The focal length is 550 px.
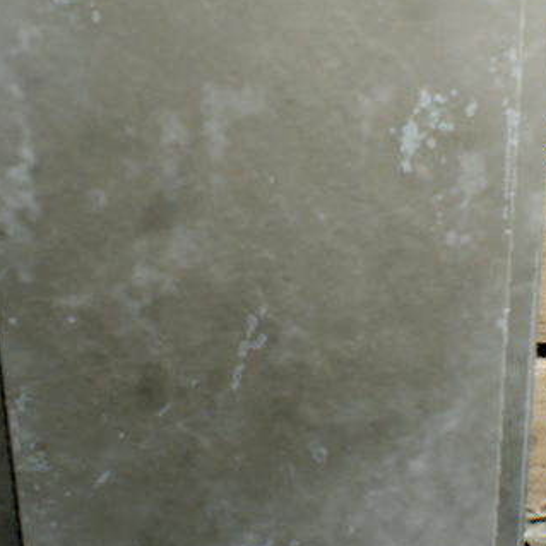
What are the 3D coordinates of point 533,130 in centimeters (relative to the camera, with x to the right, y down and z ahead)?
(24, -13, 50)

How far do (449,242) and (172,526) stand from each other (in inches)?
14.8

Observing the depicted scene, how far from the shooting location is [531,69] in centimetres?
49

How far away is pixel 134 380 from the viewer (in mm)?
502

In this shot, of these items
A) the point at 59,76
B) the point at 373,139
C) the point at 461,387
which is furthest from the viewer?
the point at 461,387

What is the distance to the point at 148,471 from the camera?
525mm

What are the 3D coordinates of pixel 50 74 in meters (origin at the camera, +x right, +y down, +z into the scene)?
(-0.18, -0.16, 0.43)

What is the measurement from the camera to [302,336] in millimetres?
510

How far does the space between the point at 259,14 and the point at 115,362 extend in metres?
0.32

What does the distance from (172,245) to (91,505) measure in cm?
26

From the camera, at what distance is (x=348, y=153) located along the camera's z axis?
0.47 meters

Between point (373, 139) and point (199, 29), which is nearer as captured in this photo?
point (199, 29)

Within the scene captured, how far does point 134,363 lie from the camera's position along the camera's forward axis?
50 centimetres

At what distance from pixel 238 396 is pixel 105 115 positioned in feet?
0.91

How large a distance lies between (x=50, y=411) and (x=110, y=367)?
0.07 metres

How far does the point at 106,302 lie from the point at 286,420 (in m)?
0.20

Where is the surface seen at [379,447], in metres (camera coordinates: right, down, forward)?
(0.10, 0.17, 0.55)

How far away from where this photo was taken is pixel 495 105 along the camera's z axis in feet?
1.57

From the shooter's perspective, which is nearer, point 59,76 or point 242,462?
point 59,76

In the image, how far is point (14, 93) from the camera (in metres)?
0.43

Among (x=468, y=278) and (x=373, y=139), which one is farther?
(x=468, y=278)

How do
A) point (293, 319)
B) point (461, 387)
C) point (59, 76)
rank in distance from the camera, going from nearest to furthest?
point (59, 76) → point (293, 319) → point (461, 387)

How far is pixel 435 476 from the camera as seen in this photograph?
56 cm
